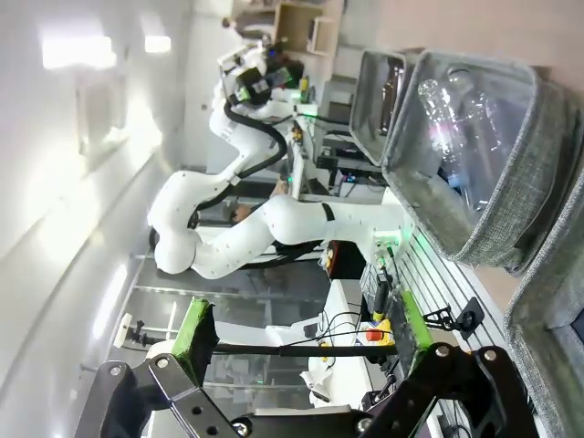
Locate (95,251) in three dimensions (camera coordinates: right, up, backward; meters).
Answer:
(-1.709, -0.217, -2.527)

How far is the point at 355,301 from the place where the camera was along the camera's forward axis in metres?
1.108

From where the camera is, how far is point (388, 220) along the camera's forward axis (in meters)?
0.923

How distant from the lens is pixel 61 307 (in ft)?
6.627

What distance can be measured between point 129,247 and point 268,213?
111.87 inches

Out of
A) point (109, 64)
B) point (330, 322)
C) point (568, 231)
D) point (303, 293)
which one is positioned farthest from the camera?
point (303, 293)

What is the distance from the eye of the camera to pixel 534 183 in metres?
0.261

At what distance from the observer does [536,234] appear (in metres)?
0.302

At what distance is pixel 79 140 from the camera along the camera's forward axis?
6.908 feet

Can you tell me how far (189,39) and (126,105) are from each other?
2008mm

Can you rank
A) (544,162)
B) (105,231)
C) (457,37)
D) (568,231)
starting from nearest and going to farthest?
1. (568,231)
2. (544,162)
3. (457,37)
4. (105,231)

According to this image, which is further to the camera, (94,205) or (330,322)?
(94,205)

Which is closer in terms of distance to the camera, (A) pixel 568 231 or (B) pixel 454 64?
(A) pixel 568 231

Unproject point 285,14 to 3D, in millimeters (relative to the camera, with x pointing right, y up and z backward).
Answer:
(-52, 1478, -1989)

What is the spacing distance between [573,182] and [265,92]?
24.79 inches

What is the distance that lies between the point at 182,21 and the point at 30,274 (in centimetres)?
363.0

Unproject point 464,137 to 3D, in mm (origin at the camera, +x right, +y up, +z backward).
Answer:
(267, 139, -458)

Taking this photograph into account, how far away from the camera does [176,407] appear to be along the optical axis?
0.081m

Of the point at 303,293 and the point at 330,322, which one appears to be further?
the point at 303,293

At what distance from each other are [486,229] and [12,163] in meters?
2.174

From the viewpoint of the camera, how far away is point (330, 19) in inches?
71.74

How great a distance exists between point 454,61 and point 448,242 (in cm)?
25.9

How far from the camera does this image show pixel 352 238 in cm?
95.3
